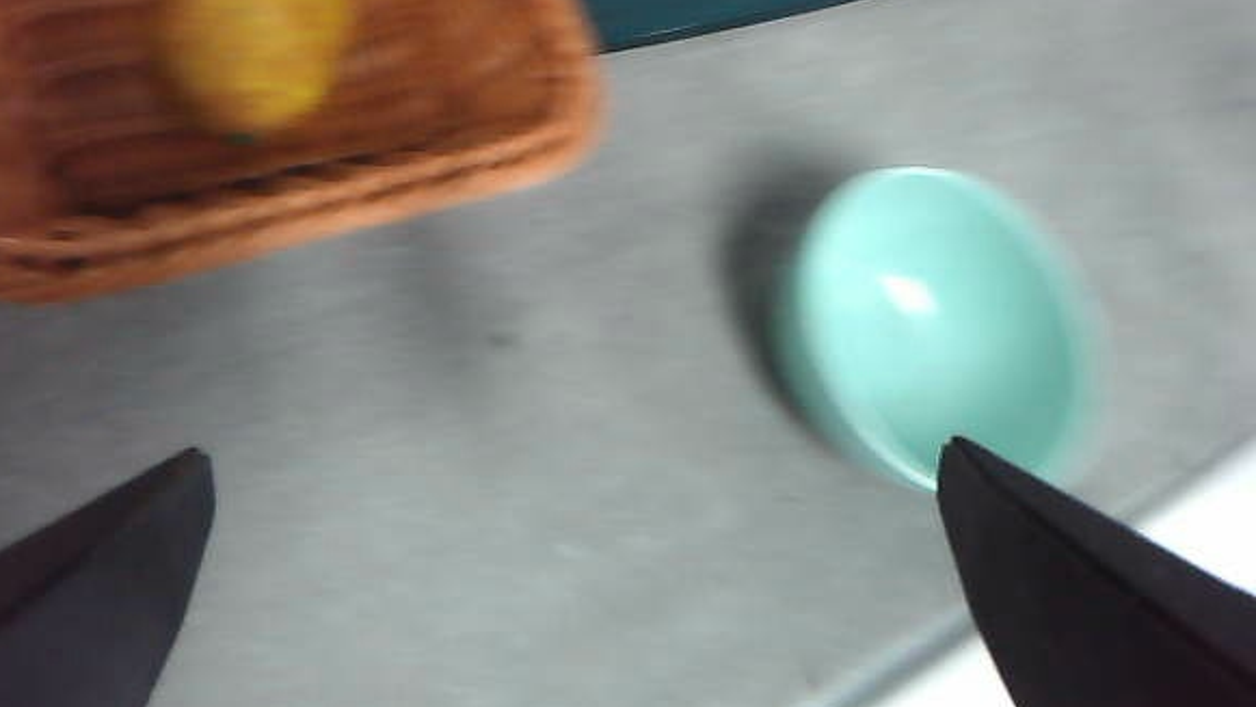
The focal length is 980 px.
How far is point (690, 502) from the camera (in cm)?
34.9
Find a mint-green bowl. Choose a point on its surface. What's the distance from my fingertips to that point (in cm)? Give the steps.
Where the fingertips would meet: at (588, 470), depth ≈ 12.3 cm
Mint-green bowl: at (932, 321), depth ≈ 40.4 cm
Forward = object depth - fingertip depth = 40.4 - 12.3 = 28.1 cm
Right of the fingertips ≈ 14.4 cm
Down from the fingertips ≈ 0.6 cm
Straight-line distance = √(forward² + right² + down²) = √(28.1² + 14.4² + 0.6²) = 31.6 cm
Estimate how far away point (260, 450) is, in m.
0.302
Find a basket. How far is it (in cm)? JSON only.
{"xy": [48, 178], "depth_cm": 29.4}
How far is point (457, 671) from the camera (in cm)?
30.3
